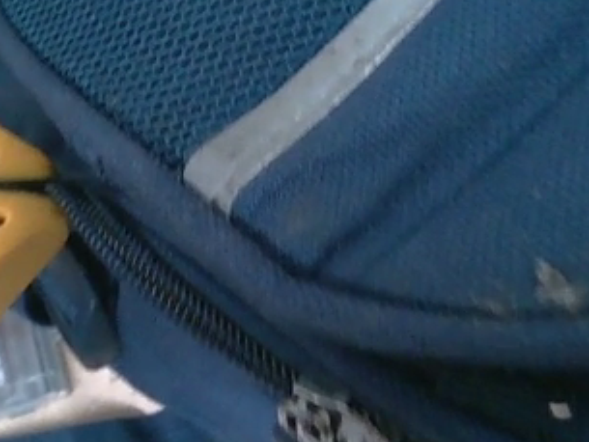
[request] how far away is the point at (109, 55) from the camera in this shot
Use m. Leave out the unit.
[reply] 0.102
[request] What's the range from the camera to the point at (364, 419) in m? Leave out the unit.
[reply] 0.086
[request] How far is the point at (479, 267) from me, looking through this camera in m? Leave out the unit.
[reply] 0.074
